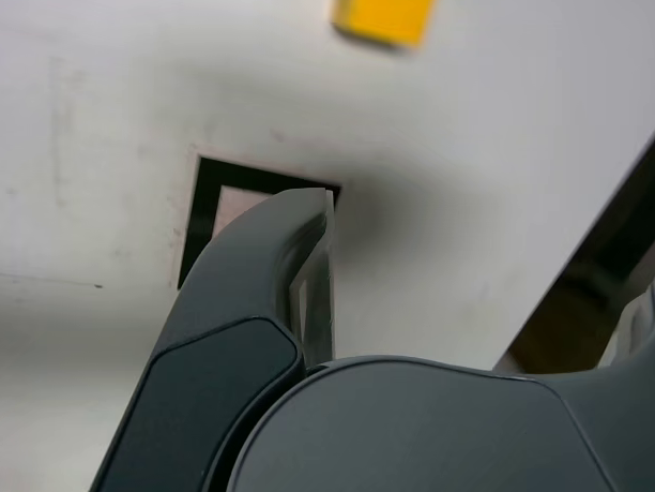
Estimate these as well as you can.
Need the closer of the yellow cube near <385, 13> and the surface at <137, 143> to the camera.
(1) the surface at <137, 143>
(2) the yellow cube near <385, 13>
(2) the yellow cube near <385, 13>
Tell me which of the surface at <52, 324> and the surface at <45, 474> sits nearer to the lens.
(1) the surface at <45, 474>
(2) the surface at <52, 324>
(2) the surface at <52, 324>
I want to know how far the yellow cube near <385, 13> is from the surface at <398, 137>.
(1) 8.8 centimetres
(2) 16.3 centimetres
(1) 8.8 centimetres
depth from camera for the surface at <118, 190>
(1) 45.8 centimetres
(2) 25.6 centimetres
(2) 25.6 centimetres
